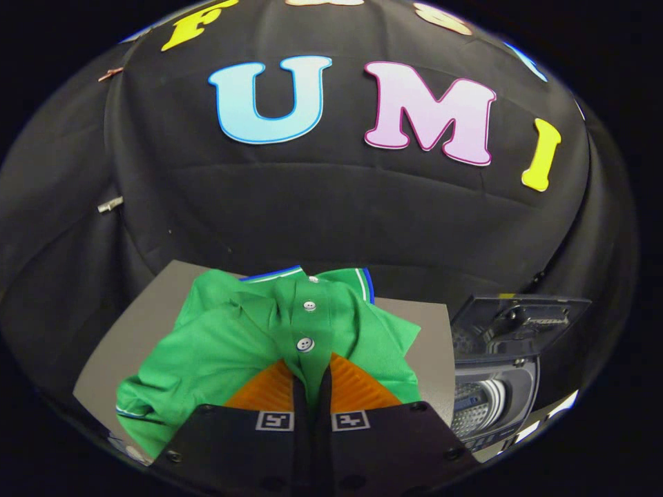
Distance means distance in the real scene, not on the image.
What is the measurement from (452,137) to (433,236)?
366 mm

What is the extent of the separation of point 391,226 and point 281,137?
434mm

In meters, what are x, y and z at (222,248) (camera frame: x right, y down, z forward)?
(-0.407, -0.001, 0.761)

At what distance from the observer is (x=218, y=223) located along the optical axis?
695mm

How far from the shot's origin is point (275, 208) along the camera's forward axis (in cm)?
65.4

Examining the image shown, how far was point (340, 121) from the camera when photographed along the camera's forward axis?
47.8cm

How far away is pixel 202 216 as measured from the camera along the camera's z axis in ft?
2.228

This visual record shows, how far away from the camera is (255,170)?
57.4cm

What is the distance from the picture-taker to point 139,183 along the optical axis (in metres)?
0.540

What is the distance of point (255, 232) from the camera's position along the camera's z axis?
28.02 inches

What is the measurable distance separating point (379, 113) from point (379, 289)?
681mm

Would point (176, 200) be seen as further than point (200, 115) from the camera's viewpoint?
Yes

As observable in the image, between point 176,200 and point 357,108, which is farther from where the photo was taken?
point 176,200

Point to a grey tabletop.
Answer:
[144, 324]

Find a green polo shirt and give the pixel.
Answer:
[227, 331]

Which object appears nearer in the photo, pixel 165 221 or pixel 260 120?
pixel 260 120

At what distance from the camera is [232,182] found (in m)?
0.599

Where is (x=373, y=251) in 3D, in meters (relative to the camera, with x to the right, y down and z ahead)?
(0.140, 0.011, 0.725)

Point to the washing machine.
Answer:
(493, 393)

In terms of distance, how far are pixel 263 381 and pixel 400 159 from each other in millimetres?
607
